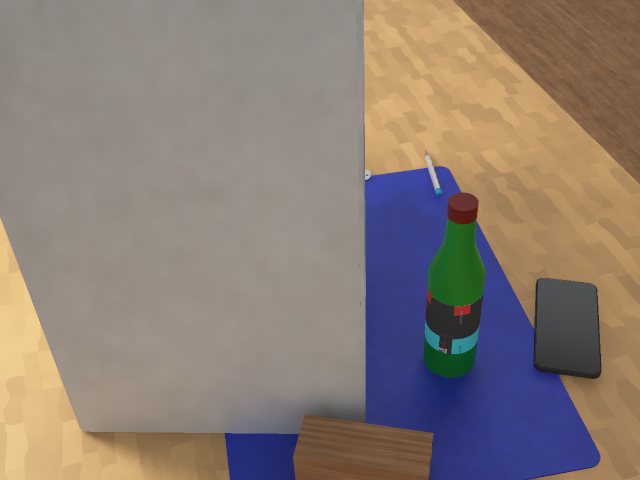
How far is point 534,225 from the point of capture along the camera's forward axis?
44.74 inches

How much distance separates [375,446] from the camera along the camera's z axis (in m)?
0.806

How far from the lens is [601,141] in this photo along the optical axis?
8.442 ft

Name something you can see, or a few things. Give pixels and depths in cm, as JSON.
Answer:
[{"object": "phone", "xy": [567, 328], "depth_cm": 97.2}, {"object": "pencil", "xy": [433, 175], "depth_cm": 121.9}]

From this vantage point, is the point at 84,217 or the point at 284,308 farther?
the point at 284,308

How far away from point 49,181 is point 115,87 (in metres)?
0.114

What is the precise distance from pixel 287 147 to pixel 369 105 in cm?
78.2

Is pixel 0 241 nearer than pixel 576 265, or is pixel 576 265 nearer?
pixel 576 265

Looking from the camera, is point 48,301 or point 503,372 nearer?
point 48,301

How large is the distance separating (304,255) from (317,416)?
8.20 inches

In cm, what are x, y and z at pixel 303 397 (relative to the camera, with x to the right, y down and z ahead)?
(-1.7, 16.3, 84.1)

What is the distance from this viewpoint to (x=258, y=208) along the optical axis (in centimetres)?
68.2

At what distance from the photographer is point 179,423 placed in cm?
87.9

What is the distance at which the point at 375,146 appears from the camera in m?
1.303

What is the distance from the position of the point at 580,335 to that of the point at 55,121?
0.643m

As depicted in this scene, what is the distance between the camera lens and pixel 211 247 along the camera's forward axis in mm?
713

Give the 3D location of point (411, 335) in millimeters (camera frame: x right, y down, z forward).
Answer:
(111, 116, 985)

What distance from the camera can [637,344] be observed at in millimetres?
962
